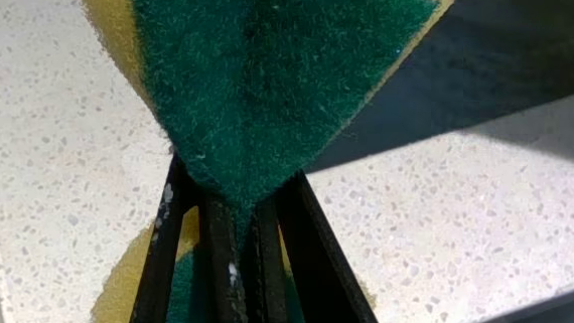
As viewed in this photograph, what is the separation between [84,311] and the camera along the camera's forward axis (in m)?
0.309

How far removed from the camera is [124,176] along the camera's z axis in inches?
13.57

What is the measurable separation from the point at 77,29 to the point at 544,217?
0.926ft

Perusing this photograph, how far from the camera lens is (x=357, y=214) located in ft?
1.147

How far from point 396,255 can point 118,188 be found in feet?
0.482

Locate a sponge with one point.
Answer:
(254, 32)

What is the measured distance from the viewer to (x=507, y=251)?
0.350 m

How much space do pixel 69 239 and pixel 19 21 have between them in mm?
156

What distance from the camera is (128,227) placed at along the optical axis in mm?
331

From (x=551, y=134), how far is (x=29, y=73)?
297 millimetres

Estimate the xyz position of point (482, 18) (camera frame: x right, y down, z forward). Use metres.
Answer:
(0.193, -0.144, 0.711)

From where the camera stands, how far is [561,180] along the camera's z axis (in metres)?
0.373

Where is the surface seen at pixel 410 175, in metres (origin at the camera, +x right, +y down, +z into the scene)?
(0.063, 0.008, 0.365)

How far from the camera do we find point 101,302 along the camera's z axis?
0.309m

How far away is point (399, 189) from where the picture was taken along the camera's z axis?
14.16 inches
